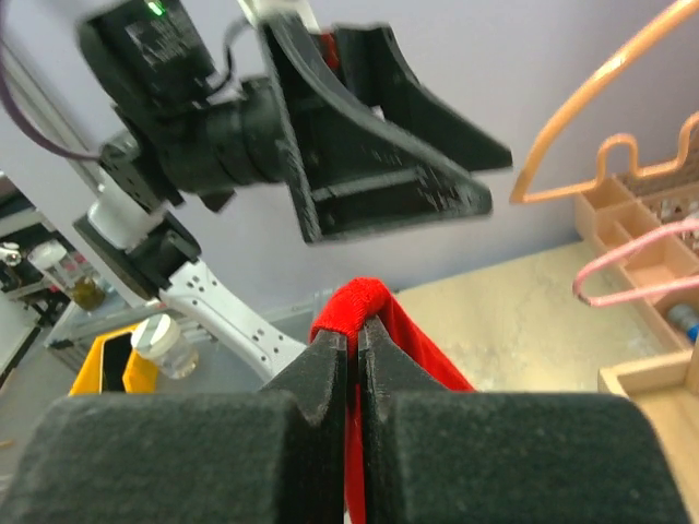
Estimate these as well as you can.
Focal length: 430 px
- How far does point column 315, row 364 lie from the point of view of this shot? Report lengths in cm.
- 9.2 cm.
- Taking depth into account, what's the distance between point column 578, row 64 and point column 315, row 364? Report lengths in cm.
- 68.5 cm.
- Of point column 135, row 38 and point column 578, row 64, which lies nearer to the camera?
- Point column 135, row 38.
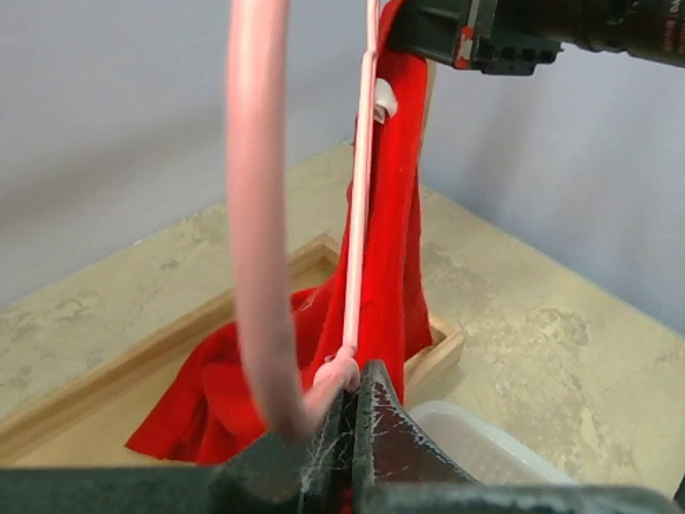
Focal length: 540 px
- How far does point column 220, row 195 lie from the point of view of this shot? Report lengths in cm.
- 84.0 cm.
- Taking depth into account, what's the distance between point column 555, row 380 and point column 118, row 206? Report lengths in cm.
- 59.4 cm.
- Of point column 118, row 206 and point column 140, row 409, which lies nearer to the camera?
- Point column 140, row 409.
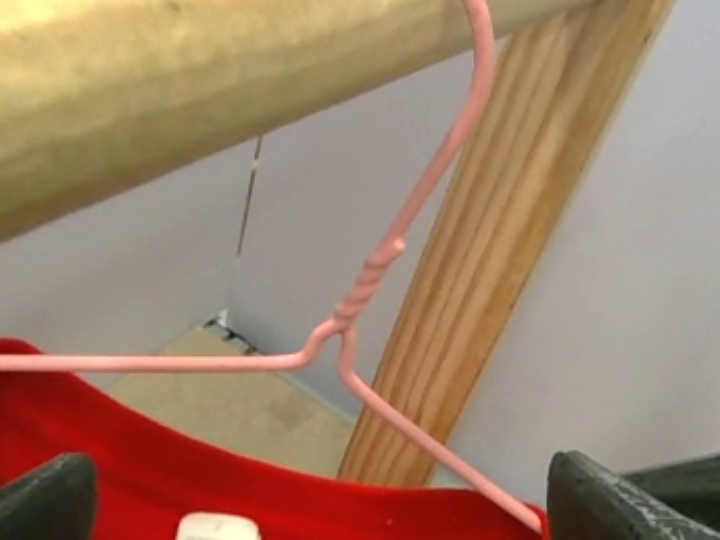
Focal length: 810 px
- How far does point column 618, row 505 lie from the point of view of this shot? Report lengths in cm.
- 11.1 cm.
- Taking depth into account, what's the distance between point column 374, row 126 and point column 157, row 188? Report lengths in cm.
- 20.2 cm.
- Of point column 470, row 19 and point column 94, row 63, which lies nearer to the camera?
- Point column 94, row 63.
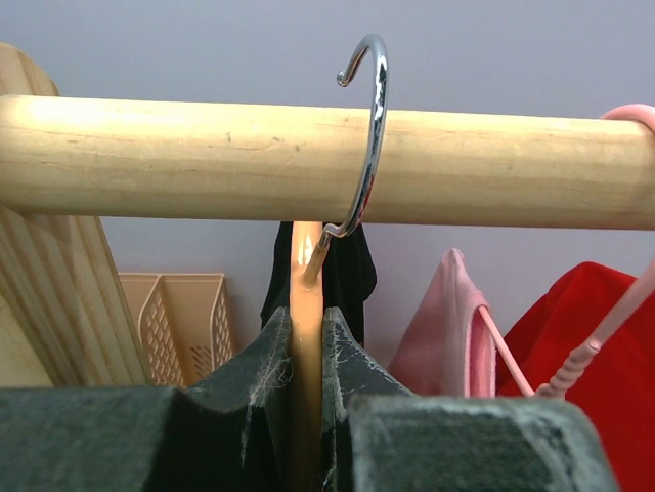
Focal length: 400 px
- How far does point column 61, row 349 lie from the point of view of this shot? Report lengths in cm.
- 11.2 cm.
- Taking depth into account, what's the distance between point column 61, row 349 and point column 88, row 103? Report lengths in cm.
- 6.9 cm.
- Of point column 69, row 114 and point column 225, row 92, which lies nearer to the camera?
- Point column 69, row 114.
